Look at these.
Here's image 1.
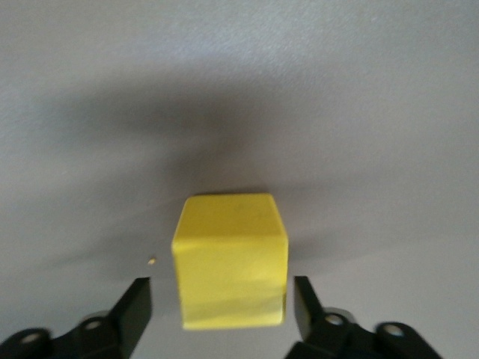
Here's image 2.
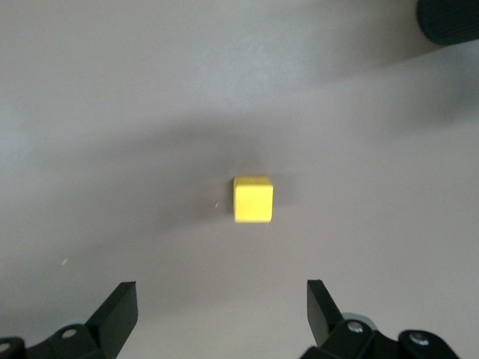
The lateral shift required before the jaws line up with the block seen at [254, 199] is 30 mm right.
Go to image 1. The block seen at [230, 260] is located 43 mm from the end effector's fingertips.
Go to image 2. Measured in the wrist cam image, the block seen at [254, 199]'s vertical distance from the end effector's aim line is 8 mm up.
